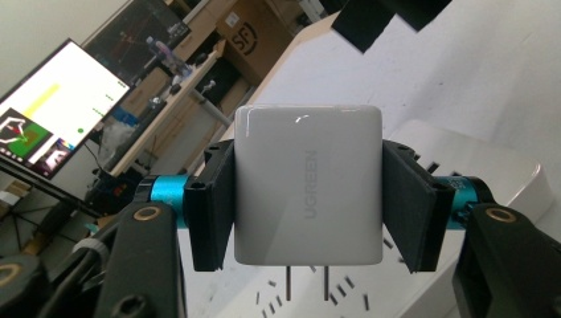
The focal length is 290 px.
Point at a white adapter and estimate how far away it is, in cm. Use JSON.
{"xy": [308, 147], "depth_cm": 9.2}
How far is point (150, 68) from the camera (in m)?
1.665
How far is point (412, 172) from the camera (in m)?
0.077
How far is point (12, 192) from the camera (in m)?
2.265
